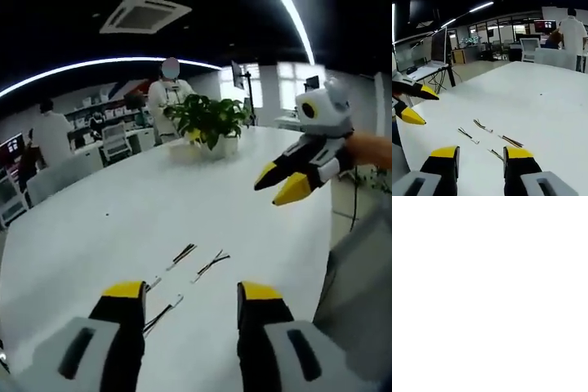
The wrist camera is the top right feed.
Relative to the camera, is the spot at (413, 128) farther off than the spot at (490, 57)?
nope
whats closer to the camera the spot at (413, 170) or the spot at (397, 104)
the spot at (397, 104)
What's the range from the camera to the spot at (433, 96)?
239 millimetres
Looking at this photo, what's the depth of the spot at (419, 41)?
4410 millimetres
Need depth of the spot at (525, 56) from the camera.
2442 millimetres
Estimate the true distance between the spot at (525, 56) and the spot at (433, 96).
2582 millimetres
